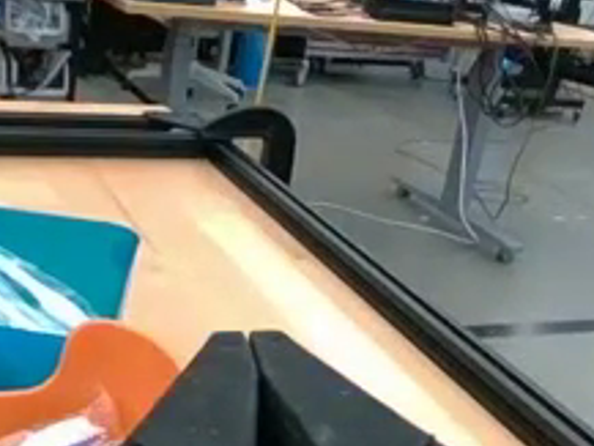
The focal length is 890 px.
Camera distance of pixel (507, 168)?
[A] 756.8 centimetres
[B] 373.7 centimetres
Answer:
[B] 373.7 centimetres
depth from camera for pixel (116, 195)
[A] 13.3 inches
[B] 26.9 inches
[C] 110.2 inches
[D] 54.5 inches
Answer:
[B] 26.9 inches
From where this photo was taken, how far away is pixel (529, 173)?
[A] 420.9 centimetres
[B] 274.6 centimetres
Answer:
[A] 420.9 centimetres
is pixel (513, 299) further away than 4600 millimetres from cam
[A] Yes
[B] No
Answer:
[B] No
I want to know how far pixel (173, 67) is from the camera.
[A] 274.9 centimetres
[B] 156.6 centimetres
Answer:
[A] 274.9 centimetres
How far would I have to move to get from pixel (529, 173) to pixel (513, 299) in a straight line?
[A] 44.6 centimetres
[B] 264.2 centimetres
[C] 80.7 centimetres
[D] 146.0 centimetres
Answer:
[D] 146.0 centimetres
